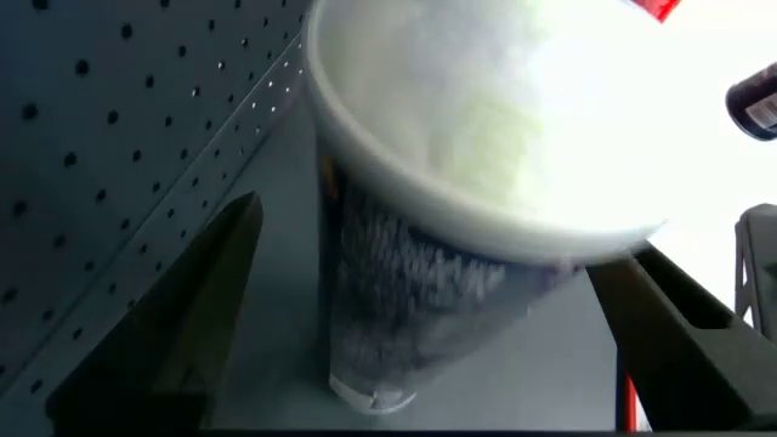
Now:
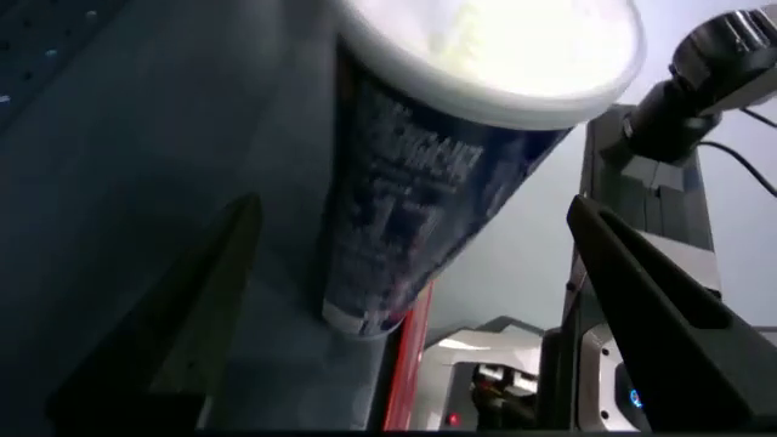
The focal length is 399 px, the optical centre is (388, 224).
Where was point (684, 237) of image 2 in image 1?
out of view
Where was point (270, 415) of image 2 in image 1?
out of view
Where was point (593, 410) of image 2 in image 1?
out of view
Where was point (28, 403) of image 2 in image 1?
out of view
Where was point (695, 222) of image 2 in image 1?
out of view
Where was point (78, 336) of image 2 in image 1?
out of view
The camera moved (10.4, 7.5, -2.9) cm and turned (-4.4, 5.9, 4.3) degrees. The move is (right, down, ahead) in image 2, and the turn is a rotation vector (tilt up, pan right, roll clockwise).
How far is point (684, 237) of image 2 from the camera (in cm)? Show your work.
Same point in image 1: out of view, so can't triangulate
Depth: about 45.8 cm
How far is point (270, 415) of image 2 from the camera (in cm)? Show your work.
Same point in image 1: out of view, so can't triangulate
Depth: about 22.2 cm
